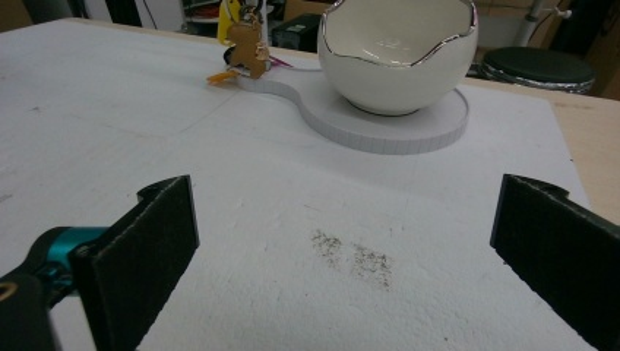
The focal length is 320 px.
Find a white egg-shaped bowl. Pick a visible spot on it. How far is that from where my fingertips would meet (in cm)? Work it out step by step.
Where the fingertips would meet: pixel (334, 199), depth: about 11.2 cm
White egg-shaped bowl: pixel (397, 44), depth: about 32.1 cm
Forward = object depth - fingertip depth = 32.1 - 11.2 = 20.9 cm
Right of the fingertips: about 8.0 cm
Down from the fingertips: about -14.2 cm
Total distance = sqrt(forward^2 + right^2 + down^2) = sqrt(20.9^2 + 8.0^2 + (-14.2)^2) = 26.5 cm
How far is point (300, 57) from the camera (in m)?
0.454
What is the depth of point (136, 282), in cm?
6.3
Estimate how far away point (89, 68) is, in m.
0.404
